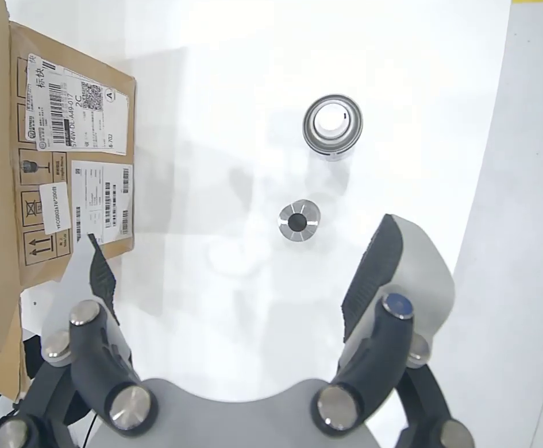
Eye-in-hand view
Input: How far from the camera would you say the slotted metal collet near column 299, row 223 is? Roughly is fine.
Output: around 28 centimeters
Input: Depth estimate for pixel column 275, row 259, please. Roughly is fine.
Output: around 34 centimeters
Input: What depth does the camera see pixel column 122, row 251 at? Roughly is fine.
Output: around 36 centimeters
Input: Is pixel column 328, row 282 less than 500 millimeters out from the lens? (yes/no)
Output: yes
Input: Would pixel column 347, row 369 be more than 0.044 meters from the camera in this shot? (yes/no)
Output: yes
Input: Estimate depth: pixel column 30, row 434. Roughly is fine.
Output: around 6 centimeters
